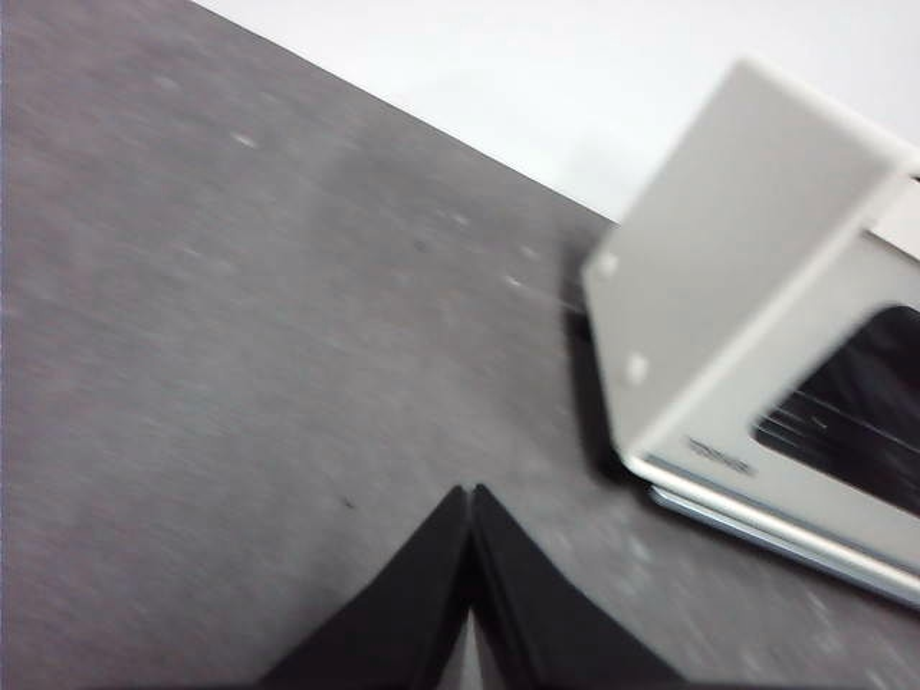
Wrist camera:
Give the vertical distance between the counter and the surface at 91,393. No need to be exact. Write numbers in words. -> zero centimetres
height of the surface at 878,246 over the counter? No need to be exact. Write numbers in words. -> seventeen centimetres
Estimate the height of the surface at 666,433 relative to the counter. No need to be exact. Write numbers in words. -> five centimetres
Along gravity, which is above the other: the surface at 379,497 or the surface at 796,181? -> the surface at 796,181
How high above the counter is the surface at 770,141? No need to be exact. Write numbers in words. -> eighteen centimetres
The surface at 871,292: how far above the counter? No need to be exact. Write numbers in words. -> sixteen centimetres
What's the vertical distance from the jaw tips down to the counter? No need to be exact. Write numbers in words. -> twelve centimetres
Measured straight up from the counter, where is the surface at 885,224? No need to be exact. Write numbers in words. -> eighteen centimetres
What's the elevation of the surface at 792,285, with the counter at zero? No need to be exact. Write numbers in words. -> fifteen centimetres
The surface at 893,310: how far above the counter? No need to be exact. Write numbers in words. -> sixteen centimetres
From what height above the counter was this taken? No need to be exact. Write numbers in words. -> twenty centimetres
